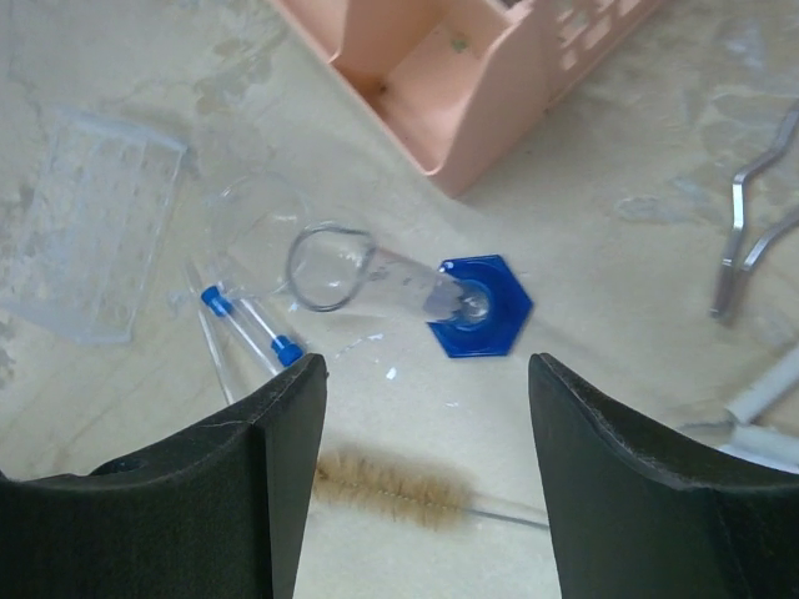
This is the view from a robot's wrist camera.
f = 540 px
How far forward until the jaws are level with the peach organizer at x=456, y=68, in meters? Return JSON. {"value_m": 0.20}
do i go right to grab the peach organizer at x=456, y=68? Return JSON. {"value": true}
